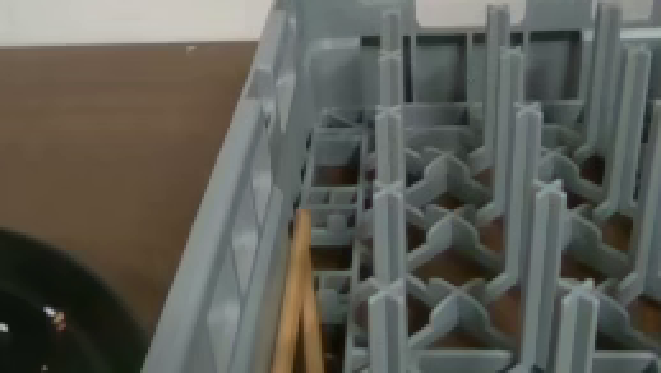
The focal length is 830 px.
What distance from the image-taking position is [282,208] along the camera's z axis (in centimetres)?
35.9

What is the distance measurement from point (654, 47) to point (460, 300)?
22.1 cm

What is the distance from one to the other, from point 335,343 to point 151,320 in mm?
90

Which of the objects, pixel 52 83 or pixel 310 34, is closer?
pixel 310 34

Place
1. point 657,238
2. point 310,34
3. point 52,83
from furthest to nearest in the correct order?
point 52,83
point 310,34
point 657,238

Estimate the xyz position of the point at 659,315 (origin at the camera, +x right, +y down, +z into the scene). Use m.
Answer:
(0.135, 0.052, 0.347)

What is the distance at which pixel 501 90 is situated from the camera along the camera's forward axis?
43.8 centimetres

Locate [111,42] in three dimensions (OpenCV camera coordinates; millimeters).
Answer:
(-175, -115, 650)

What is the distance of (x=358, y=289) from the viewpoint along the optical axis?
1.171 ft

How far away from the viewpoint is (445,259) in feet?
1.258

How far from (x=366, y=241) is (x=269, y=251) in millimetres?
76

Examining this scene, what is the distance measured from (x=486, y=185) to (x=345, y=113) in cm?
9.8

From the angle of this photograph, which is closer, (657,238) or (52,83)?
(657,238)

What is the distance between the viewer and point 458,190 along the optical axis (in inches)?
16.71

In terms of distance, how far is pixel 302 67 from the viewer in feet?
1.485

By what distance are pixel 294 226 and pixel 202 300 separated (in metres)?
0.158

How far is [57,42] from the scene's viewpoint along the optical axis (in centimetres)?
65.4

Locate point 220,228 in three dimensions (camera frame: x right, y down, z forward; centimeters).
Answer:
(-3.4, 1.3, 25.7)

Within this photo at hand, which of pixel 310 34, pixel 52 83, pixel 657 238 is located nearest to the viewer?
pixel 657 238

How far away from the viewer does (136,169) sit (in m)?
0.490

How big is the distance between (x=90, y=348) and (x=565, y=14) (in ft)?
1.007

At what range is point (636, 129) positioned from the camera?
1.282ft
